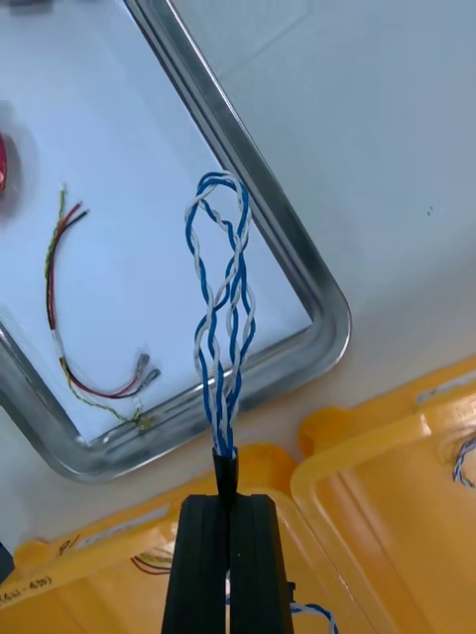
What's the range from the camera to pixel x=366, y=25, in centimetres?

22.7 centimetres from the camera.

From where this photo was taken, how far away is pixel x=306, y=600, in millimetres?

Approximately 341 millimetres.

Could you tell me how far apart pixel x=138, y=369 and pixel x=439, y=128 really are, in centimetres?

About 26.2 centimetres apart.

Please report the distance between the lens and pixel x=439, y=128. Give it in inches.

It's roughly 9.3 inches from the lens.

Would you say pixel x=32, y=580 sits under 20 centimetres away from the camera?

nope

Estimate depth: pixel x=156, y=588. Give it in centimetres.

Somewhere near 36.1 centimetres.

